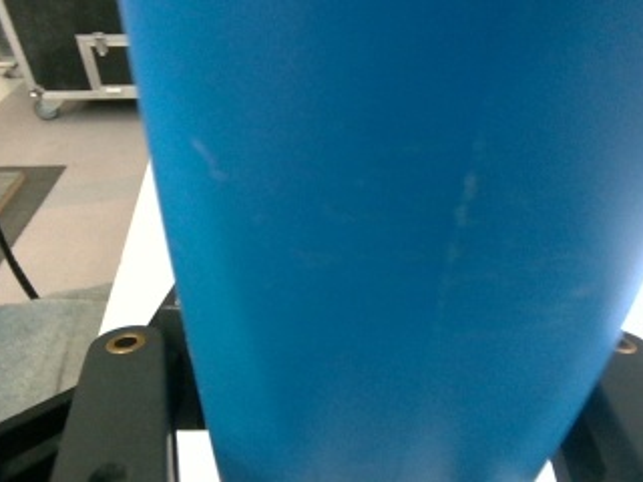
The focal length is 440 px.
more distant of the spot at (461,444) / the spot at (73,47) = the spot at (73,47)
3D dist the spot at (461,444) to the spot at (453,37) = 5.4 cm
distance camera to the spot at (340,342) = 5.0 cm
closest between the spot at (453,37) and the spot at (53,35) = the spot at (453,37)
